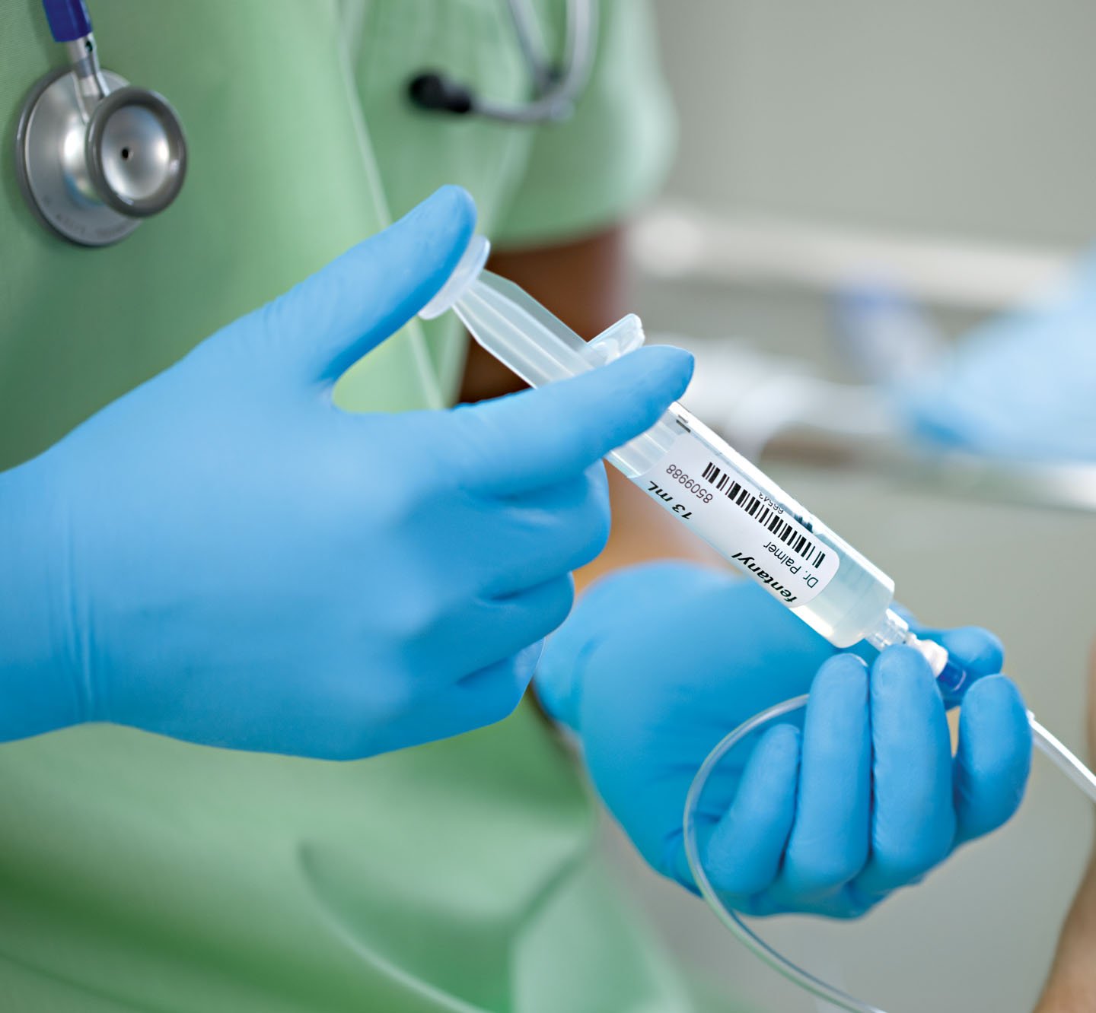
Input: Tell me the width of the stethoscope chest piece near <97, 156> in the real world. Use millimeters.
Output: 42
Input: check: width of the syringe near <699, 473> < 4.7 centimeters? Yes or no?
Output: yes
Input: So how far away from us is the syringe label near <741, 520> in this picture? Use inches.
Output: 16.6
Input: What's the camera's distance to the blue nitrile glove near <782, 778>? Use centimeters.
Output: 43.5
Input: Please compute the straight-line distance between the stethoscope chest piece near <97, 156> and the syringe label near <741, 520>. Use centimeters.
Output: 17.4
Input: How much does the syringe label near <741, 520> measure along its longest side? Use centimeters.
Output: 4.9
